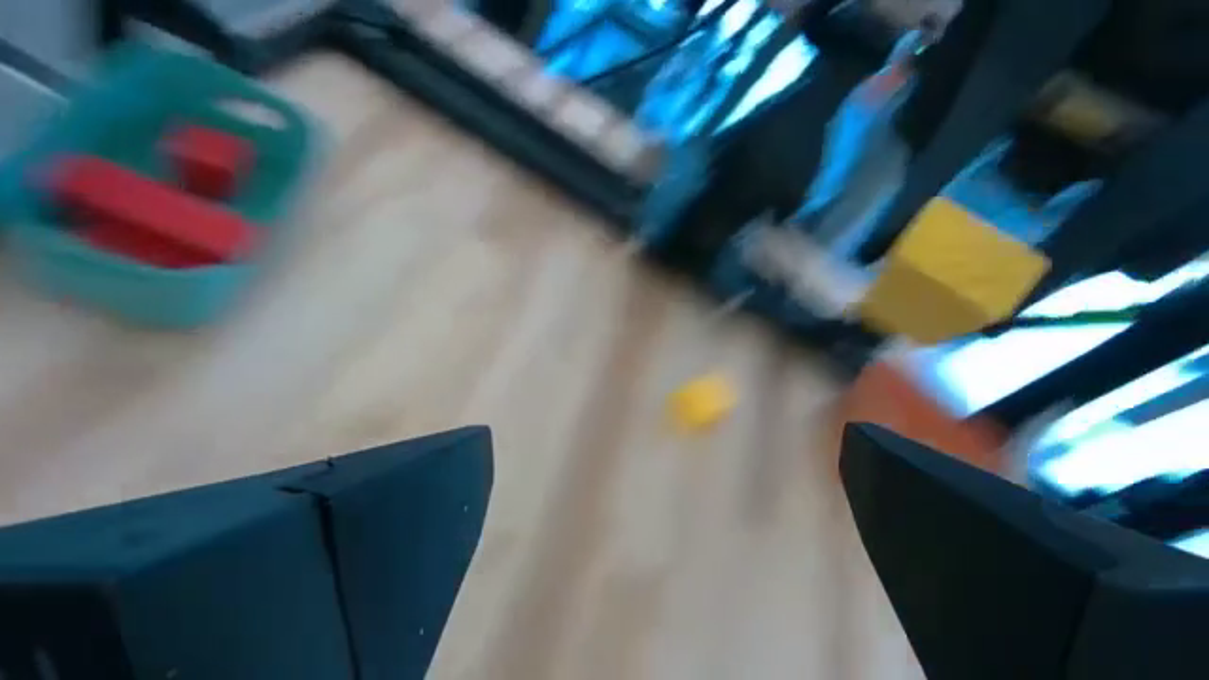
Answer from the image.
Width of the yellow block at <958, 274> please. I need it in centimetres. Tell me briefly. The yellow block at <958, 274> is roughly 2.7 cm across.
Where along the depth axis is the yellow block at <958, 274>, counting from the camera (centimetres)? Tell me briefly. The camera is separated from the yellow block at <958, 274> by 13.1 cm.
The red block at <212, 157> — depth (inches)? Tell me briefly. The estimated depth of the red block at <212, 157> from the camera is 13.9 in.
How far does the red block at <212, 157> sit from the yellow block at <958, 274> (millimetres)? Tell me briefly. Going straight from the yellow block at <958, 274> to the red block at <212, 157> covers 392 mm.
